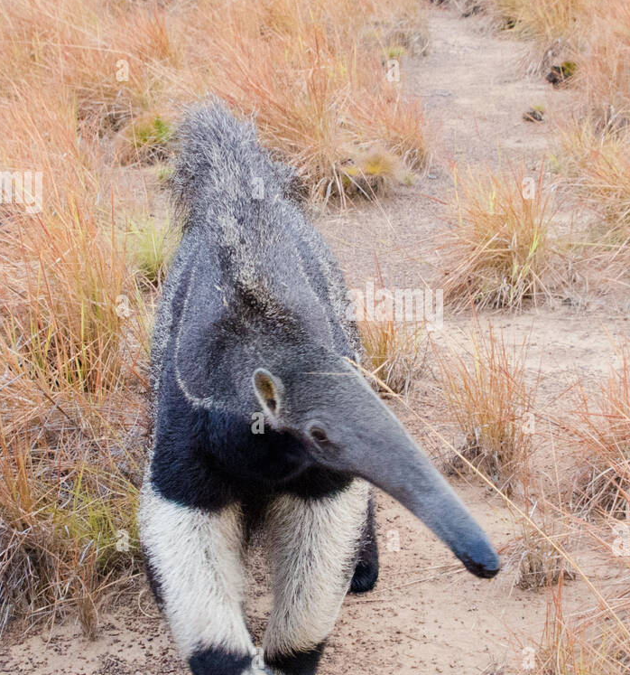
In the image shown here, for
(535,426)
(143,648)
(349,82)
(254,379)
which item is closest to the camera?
(254,379)

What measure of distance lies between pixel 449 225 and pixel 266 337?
3.37m

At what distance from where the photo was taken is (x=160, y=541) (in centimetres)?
287

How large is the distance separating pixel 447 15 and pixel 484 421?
656cm

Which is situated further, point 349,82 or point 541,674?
point 349,82

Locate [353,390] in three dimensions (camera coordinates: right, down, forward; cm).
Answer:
(9, 12, 240)

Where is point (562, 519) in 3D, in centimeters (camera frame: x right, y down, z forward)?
(85, 62, 347)

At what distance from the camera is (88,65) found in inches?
279

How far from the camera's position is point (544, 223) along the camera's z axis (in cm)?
535

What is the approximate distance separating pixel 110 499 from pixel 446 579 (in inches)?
49.7

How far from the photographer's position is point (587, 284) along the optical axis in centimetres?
534

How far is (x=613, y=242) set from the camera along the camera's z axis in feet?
18.0

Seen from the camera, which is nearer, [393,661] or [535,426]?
[393,661]

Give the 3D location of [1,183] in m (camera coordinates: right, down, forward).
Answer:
(-1.47, -0.72, 5.01)

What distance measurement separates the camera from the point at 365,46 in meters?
8.31

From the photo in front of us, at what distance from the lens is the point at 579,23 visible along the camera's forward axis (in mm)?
8016

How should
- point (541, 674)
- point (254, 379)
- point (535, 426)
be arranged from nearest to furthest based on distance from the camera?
point (254, 379), point (541, 674), point (535, 426)

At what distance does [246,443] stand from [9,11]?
19.8ft

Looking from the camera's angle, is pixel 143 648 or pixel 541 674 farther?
pixel 143 648

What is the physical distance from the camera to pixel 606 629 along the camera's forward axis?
3.03 meters

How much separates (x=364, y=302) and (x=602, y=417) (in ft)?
4.63

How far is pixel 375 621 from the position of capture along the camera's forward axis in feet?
11.8

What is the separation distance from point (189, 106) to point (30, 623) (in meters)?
2.05
